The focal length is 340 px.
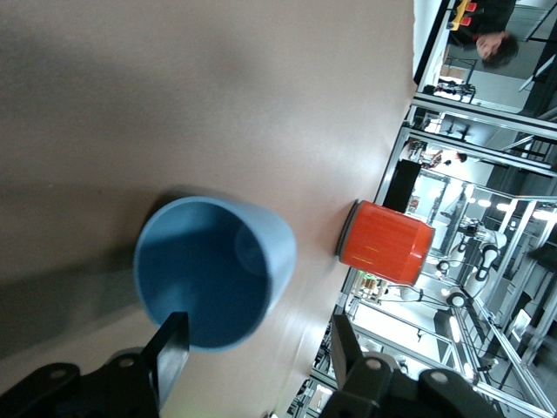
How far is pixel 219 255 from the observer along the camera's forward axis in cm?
24.8

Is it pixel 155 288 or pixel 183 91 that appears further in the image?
pixel 155 288

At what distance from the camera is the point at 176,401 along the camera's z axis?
29.6 centimetres

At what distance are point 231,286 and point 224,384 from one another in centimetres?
23.1

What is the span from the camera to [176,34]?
15.5cm

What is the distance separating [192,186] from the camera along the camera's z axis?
210mm

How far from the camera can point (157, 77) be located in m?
0.154

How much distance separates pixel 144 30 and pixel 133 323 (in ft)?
0.521

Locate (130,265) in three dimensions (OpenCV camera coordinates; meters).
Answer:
(-0.082, 0.028, 0.181)

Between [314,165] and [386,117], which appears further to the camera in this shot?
[386,117]

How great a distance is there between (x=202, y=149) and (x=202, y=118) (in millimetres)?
19

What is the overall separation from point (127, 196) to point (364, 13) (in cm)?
37.8

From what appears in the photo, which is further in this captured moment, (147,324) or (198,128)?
(147,324)

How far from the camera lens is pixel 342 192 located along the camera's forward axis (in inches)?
26.88

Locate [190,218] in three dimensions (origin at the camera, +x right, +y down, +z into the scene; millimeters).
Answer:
(-57, 3, 211)

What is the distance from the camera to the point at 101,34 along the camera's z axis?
12.3 cm

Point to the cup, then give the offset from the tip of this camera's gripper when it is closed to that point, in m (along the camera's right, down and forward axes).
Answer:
(213, 271), offset (-0.037, -0.021, 0.074)

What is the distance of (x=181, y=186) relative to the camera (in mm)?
199
